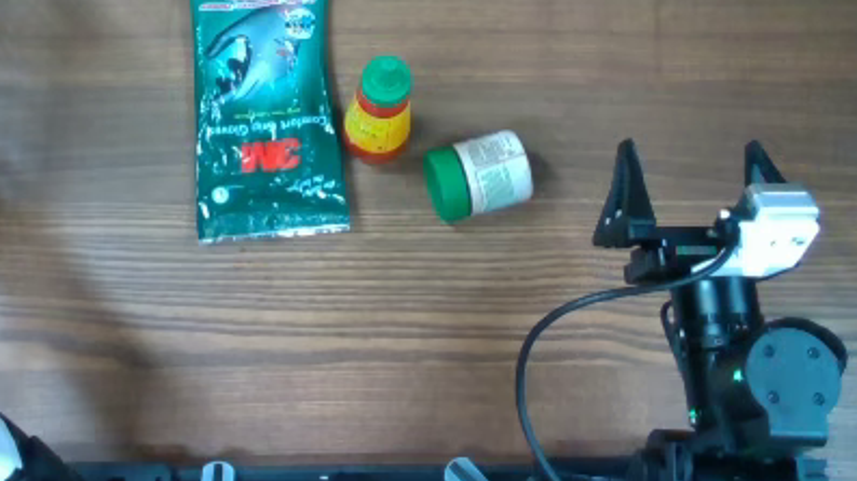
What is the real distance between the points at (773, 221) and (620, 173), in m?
0.112
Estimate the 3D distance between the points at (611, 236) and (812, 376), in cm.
16.1
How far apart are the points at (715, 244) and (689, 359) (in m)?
0.080
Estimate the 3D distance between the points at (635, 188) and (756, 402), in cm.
16.8
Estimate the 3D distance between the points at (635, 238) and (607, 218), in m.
0.044
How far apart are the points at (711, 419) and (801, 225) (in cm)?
15.4
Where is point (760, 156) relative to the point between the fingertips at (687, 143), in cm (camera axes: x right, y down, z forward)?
4.9, 0.9, -1.3
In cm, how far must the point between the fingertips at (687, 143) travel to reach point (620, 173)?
5.7
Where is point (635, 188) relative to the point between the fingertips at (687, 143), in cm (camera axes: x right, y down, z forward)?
-5.3, 3.2, -4.2
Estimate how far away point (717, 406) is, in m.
0.650
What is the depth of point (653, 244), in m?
0.684
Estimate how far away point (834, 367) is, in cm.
58.3
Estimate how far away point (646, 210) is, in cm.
68.4
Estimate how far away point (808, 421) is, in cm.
57.2
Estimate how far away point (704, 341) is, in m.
0.666
